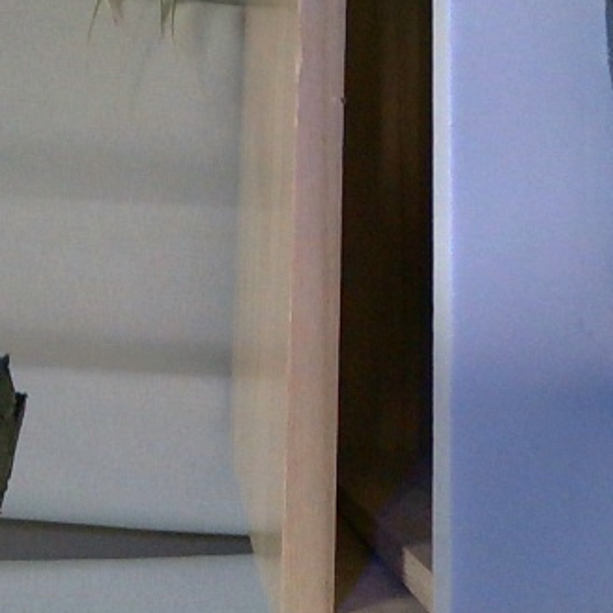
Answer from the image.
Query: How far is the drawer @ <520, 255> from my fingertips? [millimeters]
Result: approximately 32 millimeters
